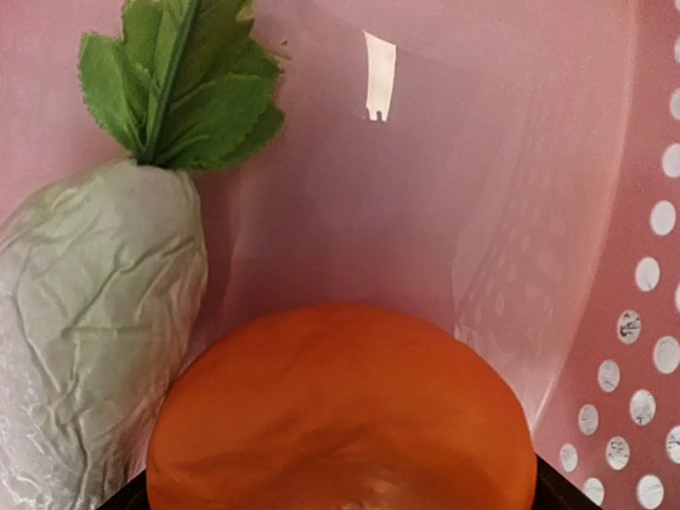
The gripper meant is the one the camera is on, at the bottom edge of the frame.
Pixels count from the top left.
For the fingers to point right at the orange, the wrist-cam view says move up.
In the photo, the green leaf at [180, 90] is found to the left of the gripper.
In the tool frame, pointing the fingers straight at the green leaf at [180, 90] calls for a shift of 2.8 cm left and 8.8 cm up.
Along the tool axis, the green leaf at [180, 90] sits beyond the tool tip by 1.1 cm.
